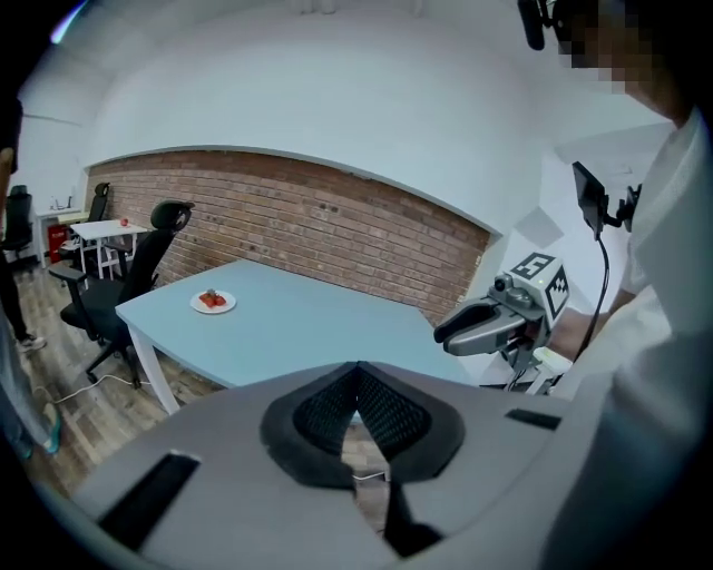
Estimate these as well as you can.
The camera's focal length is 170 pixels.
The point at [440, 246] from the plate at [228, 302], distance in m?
About 1.143 meters, straight-line.
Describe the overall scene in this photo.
The view looks past a gripper's dark jaws toward a pale blue table with a white plate of reddish food on it. Behind the table is a low band of brick under a plain white wall, with black office chairs and another table to the left. People are partly visible at the left and right edges, and a second gripper with printed square markers is on the right.
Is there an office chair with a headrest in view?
Yes, a black office chair with a headrest is on the left.
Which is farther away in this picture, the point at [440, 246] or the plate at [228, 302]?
The point at [440, 246] lies farther out.
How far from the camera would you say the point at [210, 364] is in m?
Close to 0.275 meters.
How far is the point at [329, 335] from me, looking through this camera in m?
The point at [329, 335] sits about 0.536 meters away.
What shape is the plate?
The plate is round.
